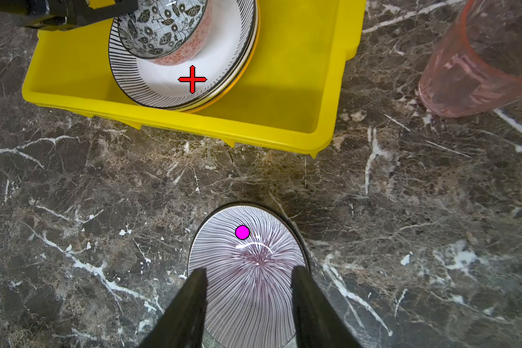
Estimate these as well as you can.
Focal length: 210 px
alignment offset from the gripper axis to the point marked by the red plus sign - Left: 0.070 m; up: 0.050 m
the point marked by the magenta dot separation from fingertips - 0.119 m
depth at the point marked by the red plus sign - 0.272 m
